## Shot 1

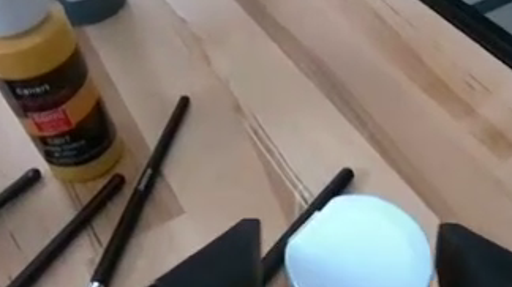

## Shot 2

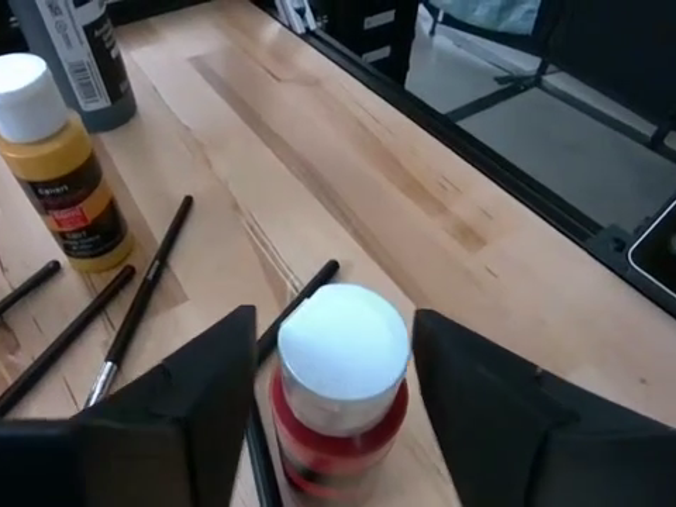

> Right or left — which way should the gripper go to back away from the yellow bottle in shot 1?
right
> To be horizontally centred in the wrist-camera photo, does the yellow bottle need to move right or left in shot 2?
right
